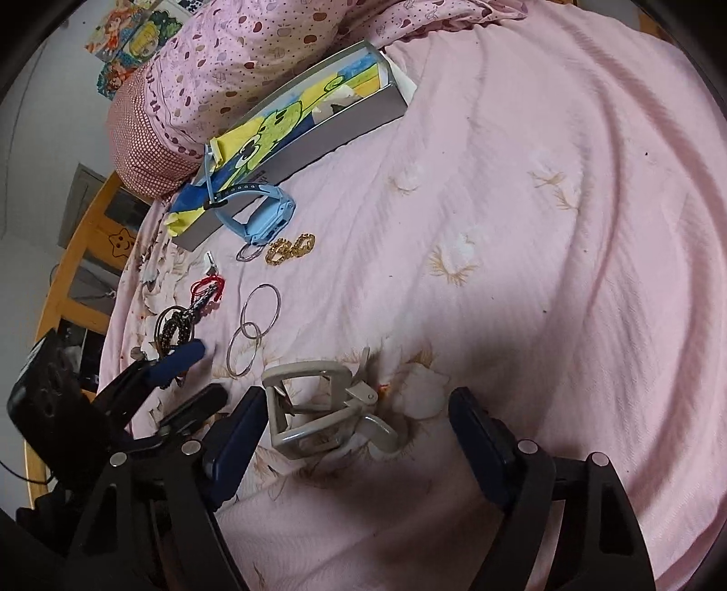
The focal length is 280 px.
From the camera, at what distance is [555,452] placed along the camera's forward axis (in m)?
0.078

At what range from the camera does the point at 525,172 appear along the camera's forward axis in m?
0.115

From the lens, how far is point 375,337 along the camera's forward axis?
0.470 feet

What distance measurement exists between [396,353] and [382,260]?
0.054 meters

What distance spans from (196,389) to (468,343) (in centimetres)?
23.2

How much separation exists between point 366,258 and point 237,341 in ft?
0.411

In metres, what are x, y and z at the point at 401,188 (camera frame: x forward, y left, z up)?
(0.163, -0.027, 0.081)

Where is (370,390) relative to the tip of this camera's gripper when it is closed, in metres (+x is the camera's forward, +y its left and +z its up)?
(-0.019, -0.004, 0.007)

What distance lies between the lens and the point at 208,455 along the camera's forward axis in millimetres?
65

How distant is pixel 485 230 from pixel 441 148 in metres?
0.074

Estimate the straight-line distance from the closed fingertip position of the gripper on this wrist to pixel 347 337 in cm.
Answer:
3.5

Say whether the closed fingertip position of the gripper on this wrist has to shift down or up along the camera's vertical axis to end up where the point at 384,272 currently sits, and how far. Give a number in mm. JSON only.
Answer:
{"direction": "up", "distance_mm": 60}

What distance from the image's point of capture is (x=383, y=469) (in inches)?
4.71

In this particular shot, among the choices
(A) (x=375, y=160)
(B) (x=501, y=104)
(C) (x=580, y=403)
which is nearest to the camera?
(C) (x=580, y=403)

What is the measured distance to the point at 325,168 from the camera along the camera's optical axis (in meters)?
0.225

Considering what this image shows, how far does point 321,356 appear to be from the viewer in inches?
6.25

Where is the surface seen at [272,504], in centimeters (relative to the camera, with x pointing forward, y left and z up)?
(13.9, 5.3, -11.6)

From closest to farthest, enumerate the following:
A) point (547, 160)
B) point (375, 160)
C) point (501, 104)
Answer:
1. point (547, 160)
2. point (501, 104)
3. point (375, 160)

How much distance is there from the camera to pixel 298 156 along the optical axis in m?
0.234

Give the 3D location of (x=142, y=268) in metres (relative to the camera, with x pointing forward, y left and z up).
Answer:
(0.488, 0.491, 0.108)

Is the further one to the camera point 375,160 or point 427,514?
point 375,160

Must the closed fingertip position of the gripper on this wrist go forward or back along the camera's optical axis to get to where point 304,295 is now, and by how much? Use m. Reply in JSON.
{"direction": "forward", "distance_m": 0.055}

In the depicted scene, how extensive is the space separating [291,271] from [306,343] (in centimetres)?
6.3

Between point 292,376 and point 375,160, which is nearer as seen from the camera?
point 292,376

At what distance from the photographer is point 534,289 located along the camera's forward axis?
10.2 cm

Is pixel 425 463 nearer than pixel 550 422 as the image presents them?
No

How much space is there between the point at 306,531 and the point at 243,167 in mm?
433
